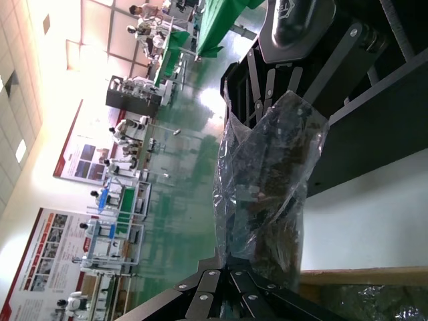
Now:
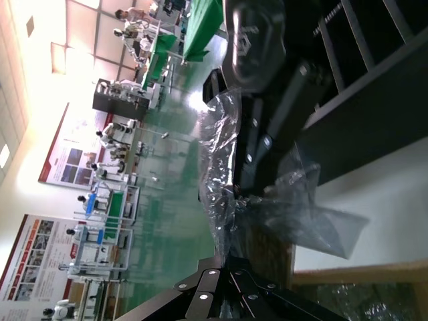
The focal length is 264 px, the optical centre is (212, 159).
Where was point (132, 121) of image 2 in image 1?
[144, 117]
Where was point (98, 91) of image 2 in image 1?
[111, 88]
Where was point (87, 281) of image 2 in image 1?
[99, 274]
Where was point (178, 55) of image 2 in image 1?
[190, 52]
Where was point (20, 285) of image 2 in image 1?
[35, 276]
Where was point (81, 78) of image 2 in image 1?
[95, 75]
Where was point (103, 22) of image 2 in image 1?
[117, 19]
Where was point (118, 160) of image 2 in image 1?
[130, 156]
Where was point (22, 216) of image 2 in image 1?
[37, 209]
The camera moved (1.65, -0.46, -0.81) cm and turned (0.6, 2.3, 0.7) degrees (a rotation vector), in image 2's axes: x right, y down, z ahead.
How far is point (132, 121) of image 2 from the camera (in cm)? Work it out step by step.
In image 1: (144, 117)
Lens distortion: small
Without the rotation = (144, 117) rotated by (-0.6, -2.3, -0.7) degrees = (132, 120)
Disparity in y = 120 - 121 = -1 px, too small to triangulate
Depth by eye ≈ 490.5 cm
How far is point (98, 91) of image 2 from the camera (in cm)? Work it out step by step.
In image 1: (111, 88)
Lens distortion: small
Without the rotation = (111, 88) rotated by (-0.6, -2.3, -0.7) degrees = (98, 91)
Disparity in x = 98 - 98 = 0 px, too small to triangulate
Depth by eye ≈ 700.4 cm
